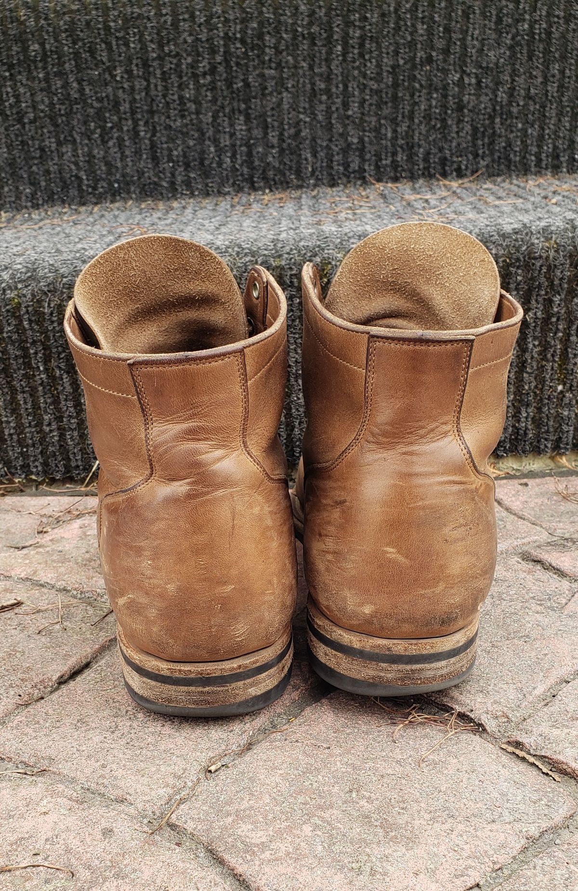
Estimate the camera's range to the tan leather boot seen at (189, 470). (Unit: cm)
47.0 cm.
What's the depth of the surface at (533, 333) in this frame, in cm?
70.4 cm.
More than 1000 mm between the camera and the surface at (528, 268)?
No.
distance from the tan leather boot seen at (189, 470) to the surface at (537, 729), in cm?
17.6 cm.
